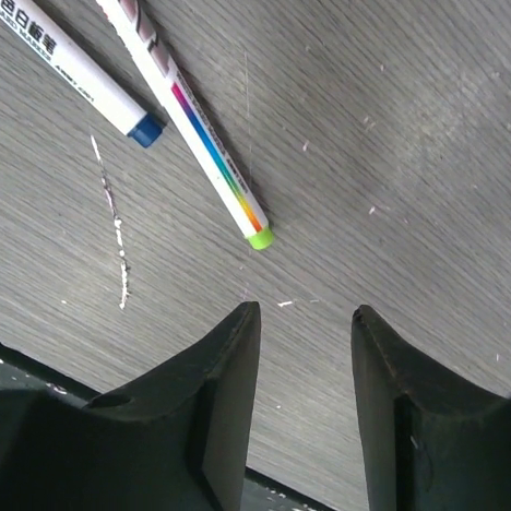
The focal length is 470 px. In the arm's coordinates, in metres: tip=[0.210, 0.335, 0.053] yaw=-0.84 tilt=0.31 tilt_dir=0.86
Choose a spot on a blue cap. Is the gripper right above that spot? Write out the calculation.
Blue cap: at (149, 129)
Going straight down, the gripper lands at: (308, 243)
Offset right in the picture ≈ -0.051 m
Offset up in the picture ≈ 0.048 m
Picture right, in the arm's axes = (cos(yaw), sin(yaw)) = (cos(-0.84), sin(-0.84)) = (0.667, -0.745)
Picture up, in the arm's axes = (-sin(yaw), cos(yaw)) = (0.745, 0.667)
Move = offset right * picture right + offset up * picture up = -0.051 * (0.667, -0.745) + 0.048 * (0.745, 0.667) = (0.002, 0.070) m
Target = tip + move = (0.210, 0.335) + (0.002, 0.070) = (0.212, 0.405) m
Distance to move = sqrt(0.002^2 + 0.070^2) = 0.070 m
Lined up (within 0.02 m)? 0.070 >= 0.02, so no
